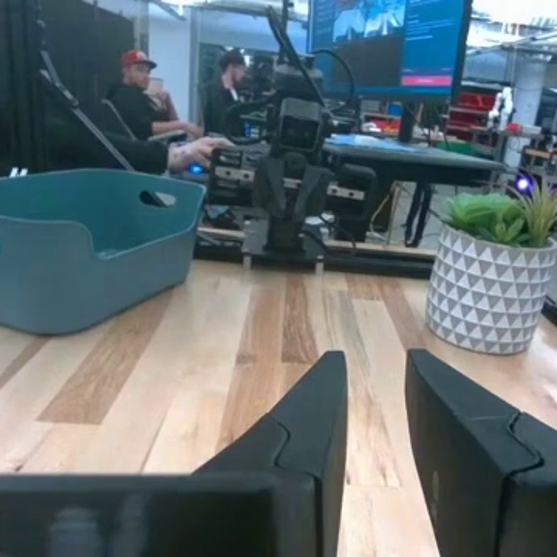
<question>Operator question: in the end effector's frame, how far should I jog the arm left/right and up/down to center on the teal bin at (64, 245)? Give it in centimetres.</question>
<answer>Shift 24.6 centimetres left and 7.0 centimetres down.</answer>
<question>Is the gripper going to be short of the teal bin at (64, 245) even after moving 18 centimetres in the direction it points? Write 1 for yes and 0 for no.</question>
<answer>1</answer>
